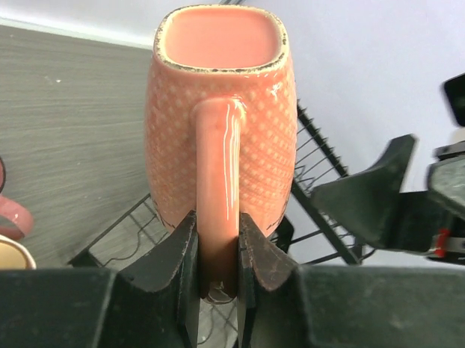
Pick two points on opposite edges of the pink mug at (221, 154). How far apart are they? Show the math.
Real span ≈ 6.4 cm
Edge pixels: (146, 154), (294, 154)
Span in the image = 294 - 146 = 148 px
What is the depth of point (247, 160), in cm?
12.4
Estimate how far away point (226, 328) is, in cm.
53.2
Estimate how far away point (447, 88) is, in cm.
25.7
